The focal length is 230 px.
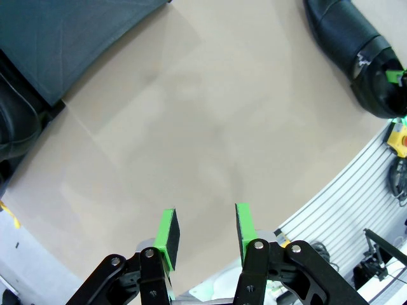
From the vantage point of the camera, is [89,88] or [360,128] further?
[360,128]

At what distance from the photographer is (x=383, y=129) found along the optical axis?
0.531 m

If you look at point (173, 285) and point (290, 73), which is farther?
point (173, 285)

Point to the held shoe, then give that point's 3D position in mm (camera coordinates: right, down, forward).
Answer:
(353, 53), at (222, -153, 269)

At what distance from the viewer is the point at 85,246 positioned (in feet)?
1.229

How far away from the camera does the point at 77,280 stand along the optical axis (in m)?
1.463

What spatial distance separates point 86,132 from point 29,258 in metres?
1.880

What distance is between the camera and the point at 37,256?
4.540 feet

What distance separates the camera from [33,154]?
0.323 metres

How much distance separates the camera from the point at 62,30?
21.7 centimetres

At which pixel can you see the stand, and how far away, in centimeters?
(71, 32), 22.2 centimeters

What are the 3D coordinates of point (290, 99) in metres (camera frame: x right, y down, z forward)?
(0.140, -0.091, 0.347)

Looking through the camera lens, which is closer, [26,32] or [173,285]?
[26,32]

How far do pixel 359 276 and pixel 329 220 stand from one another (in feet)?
1.173

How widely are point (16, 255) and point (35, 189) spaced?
1.850 m

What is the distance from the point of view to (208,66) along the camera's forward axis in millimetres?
322

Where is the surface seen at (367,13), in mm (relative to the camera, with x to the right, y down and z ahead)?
(333, -291, 315)

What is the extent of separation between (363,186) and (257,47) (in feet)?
1.745

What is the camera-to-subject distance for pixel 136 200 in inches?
14.26
